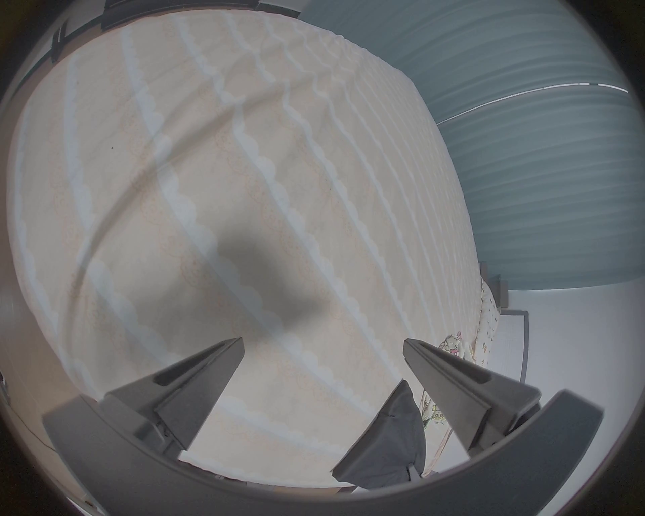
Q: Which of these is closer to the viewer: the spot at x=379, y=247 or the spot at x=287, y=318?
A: spot at x=287, y=318
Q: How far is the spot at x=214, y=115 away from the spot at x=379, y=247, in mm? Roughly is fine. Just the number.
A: 238
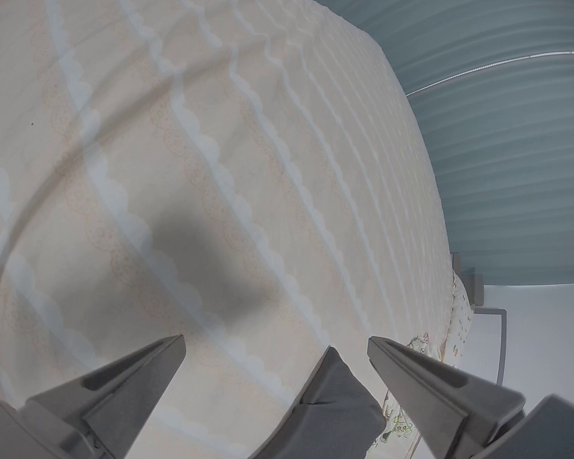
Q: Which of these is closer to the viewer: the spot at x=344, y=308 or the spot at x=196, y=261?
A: spot at x=196, y=261
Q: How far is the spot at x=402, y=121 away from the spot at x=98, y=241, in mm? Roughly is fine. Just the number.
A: 839
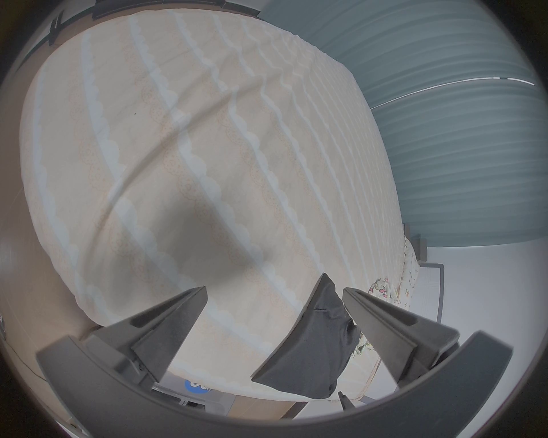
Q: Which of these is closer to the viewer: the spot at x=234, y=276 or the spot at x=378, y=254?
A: spot at x=234, y=276
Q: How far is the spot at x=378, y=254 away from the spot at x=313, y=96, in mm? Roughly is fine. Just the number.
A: 568
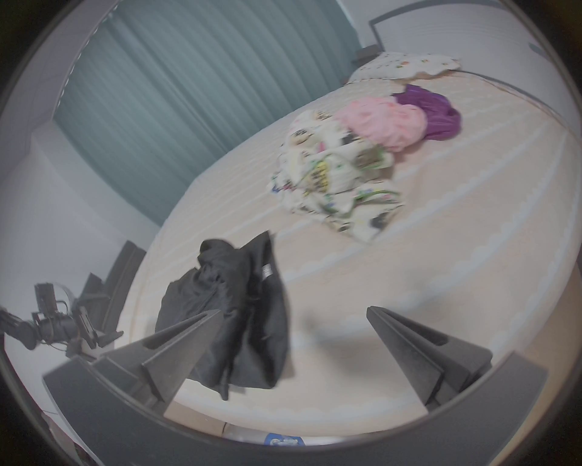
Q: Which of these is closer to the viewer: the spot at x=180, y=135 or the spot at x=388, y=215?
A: spot at x=388, y=215
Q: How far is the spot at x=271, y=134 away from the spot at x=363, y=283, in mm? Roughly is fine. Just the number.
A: 848
